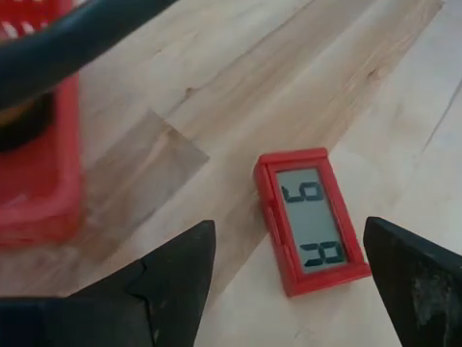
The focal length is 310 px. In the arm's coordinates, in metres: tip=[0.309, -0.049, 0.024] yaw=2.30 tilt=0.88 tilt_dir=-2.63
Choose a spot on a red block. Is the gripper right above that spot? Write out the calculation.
Red block: pixel (309, 221)
Where the gripper would land: (271, 252)
Offset right in the picture ≈ 0.016 m
Offset up in the picture ≈ 0.013 m
Picture right, in the arm's axes = (cos(yaw), sin(yaw)) = (cos(2.30), sin(2.30)) = (-0.666, 0.746)
Picture up, in the arm's axes = (-sin(yaw), cos(yaw)) = (-0.746, -0.666)
Move = offset right · picture right + offset up · picture up = 0.016 · (-0.666, 0.746) + 0.013 · (-0.746, -0.666) = (-0.020, 0.003) m
New position = tip + move = (0.309, -0.049) + (-0.020, 0.003) = (0.289, -0.046) m
Length of the move = √((-0.020)² + 0.003²) = 0.02022 m
Lined up (within 0.02 m)? 0.02022 ≥ 0.02, so no
